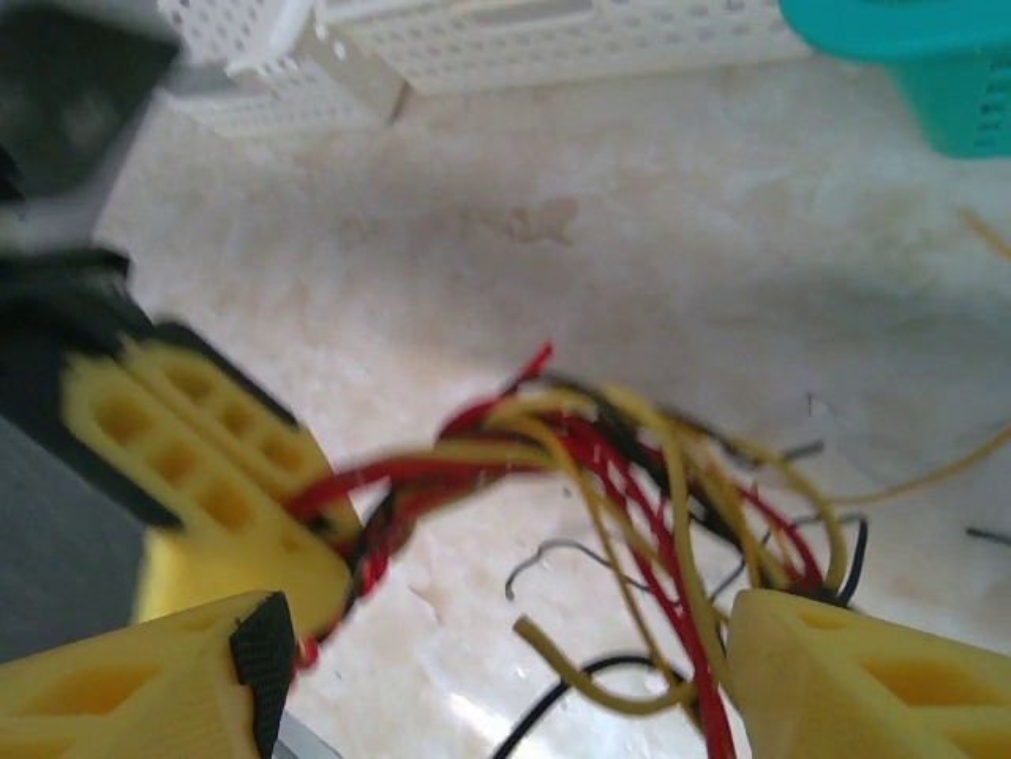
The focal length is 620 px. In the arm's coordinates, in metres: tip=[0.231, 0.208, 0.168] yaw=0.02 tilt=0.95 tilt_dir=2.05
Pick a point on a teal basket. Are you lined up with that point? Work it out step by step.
Teal basket: pixel (945, 48)
Spot straight below the gripper: (740, 622)
Gap right in the image ≈ 0.082 m
Gap up in the image ≈ 0.119 m
Image right, in the arm's axes = (cos(yaw), sin(yaw)) = (cos(0.02), sin(0.02)) = (1.000, 0.020)
Image up, in the arm's axes = (-sin(yaw), cos(yaw)) = (-0.020, 1.000)
Move = gap right · image right + gap up · image up = 0.082 · (1.000, 0.020) + 0.119 · (-0.020, 1.000) = (0.080, 0.121) m
Goal = tip + move = (0.231, 0.208) + (0.080, 0.121) = (0.311, 0.329) m
Length of the move = √(0.080² + 0.121²) = 0.145 m
Lined up (within 0.02 m)? 0.145 ≥ 0.02, so no
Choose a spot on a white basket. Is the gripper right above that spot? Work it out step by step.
White basket: pixel (447, 46)
Spot straight below the gripper: (740, 622)
Gap right in the image ≈ -0.099 m
Gap up in the image ≈ 0.285 m
Image right, in the arm's axes = (cos(yaw), sin(yaw)) = (cos(0.02), sin(0.02)) = (1.000, 0.020)
Image up, in the arm's axes = (-sin(yaw), cos(yaw)) = (-0.020, 1.000)
Move = gap right · image right + gap up · image up = -0.099 · (1.000, 0.020) + 0.285 · (-0.020, 1.000) = (-0.105, 0.283) m
Goal = tip + move = (0.231, 0.208) + (-0.105, 0.283) = (0.126, 0.491) m
Length of the move = √((-0.105)² + 0.283²) = 0.302 m
Lined up (within 0.02 m)? 0.302 ≥ 0.02, so no
